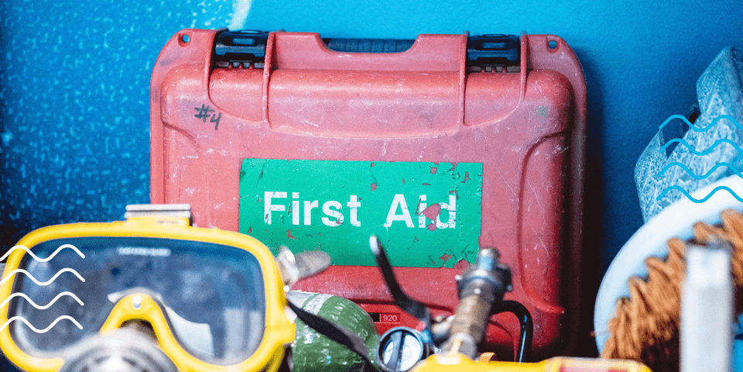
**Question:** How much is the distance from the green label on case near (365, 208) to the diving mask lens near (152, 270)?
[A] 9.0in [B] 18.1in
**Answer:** A

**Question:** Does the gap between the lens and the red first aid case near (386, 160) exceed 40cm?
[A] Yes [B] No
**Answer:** A

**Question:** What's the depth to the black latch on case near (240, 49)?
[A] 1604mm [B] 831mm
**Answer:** B

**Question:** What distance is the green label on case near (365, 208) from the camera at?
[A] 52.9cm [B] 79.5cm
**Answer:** B

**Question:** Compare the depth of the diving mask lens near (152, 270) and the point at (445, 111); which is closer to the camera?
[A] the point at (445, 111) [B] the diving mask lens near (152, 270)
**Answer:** B

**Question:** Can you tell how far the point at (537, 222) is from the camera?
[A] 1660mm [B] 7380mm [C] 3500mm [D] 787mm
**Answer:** D

